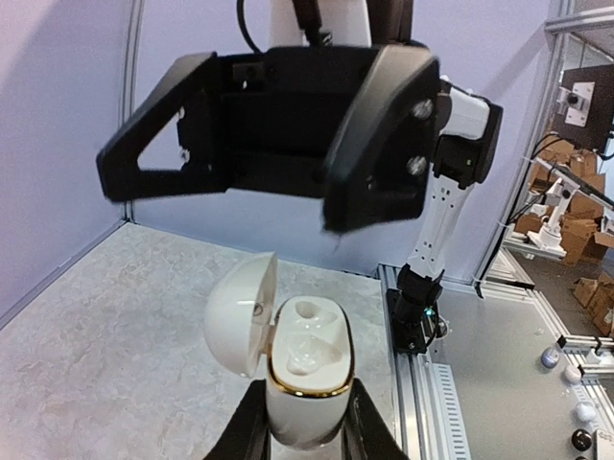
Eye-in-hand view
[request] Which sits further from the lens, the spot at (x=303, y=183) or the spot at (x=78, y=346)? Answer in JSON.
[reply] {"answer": "spot at (x=78, y=346)"}
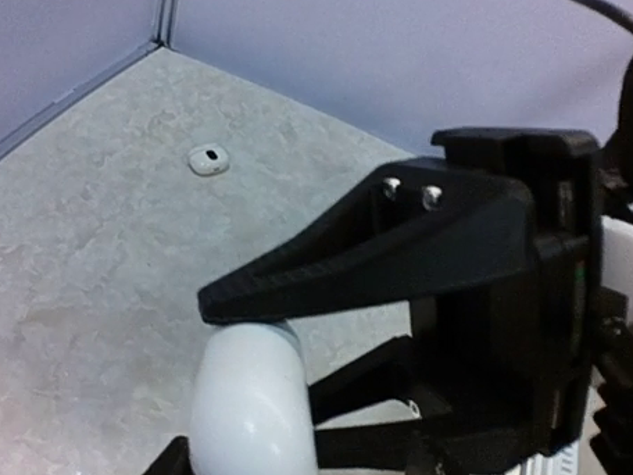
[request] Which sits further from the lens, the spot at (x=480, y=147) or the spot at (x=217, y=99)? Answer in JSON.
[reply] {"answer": "spot at (x=217, y=99)"}
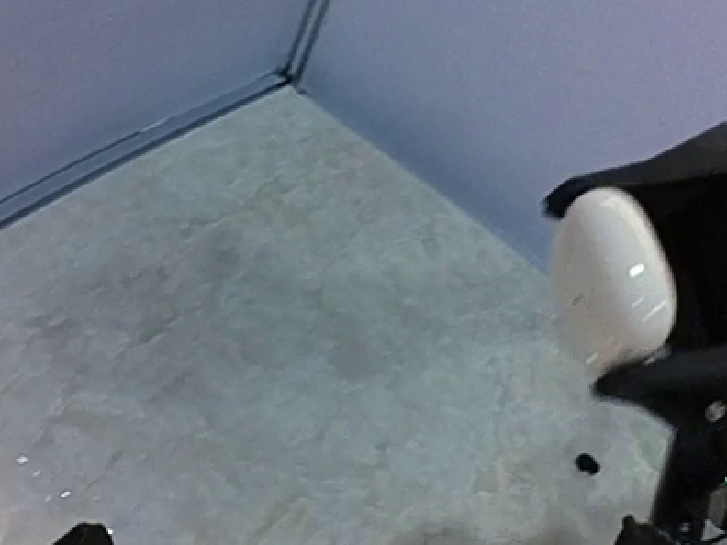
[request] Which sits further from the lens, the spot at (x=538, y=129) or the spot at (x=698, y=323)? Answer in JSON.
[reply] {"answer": "spot at (x=538, y=129)"}
